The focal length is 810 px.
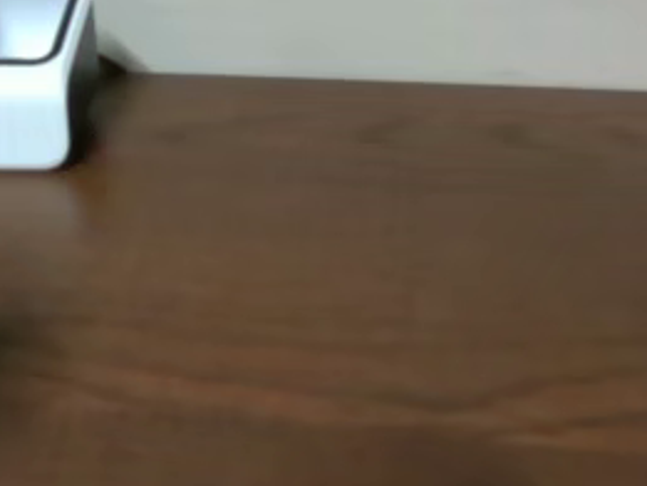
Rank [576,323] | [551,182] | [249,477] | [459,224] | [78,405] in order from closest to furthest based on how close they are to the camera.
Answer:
[249,477], [78,405], [576,323], [459,224], [551,182]

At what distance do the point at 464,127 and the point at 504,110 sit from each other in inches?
1.62

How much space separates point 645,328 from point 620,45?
10.87 inches

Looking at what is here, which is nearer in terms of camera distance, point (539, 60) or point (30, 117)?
point (30, 117)

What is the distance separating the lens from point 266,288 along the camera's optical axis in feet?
1.285

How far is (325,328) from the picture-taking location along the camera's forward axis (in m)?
0.371

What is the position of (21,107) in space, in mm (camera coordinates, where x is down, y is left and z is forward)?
(-79, 177, 455)

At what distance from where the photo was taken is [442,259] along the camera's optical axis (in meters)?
0.417

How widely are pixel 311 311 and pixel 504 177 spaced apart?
0.556 ft

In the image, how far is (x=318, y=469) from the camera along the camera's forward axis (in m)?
0.305

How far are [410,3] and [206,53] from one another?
6.13 inches

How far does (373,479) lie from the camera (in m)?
0.303

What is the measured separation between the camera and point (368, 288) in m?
0.394

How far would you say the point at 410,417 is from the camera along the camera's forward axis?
328 mm

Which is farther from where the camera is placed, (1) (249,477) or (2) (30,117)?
(2) (30,117)

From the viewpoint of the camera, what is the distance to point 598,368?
35.5 centimetres

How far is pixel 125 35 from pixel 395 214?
0.921 feet

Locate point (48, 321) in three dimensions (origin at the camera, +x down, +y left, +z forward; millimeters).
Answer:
(36, 128, 368)

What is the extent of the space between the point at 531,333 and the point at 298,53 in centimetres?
31.0

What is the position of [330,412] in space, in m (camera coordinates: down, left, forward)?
(0.067, -0.002, 0.328)

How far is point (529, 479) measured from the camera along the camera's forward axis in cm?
30.6

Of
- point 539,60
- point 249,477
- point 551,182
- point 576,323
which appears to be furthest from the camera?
point 539,60
